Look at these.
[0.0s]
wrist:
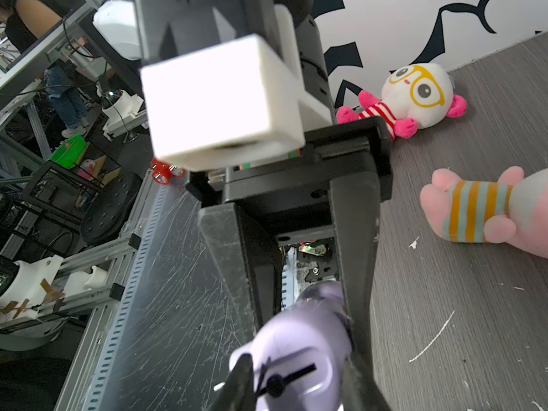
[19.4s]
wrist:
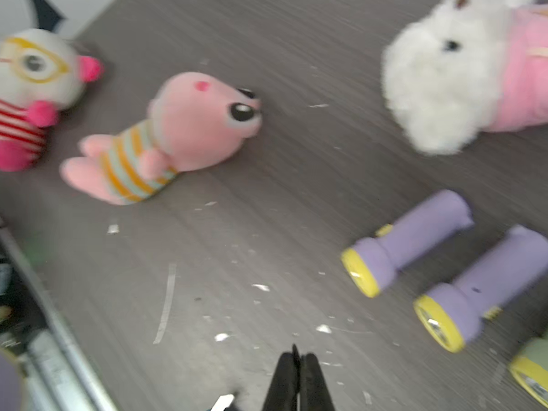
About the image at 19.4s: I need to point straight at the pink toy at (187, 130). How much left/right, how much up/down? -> 5 inches left and 0 inches up
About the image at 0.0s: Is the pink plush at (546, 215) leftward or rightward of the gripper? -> Right
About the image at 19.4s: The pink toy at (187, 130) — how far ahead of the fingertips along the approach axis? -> 9 inches
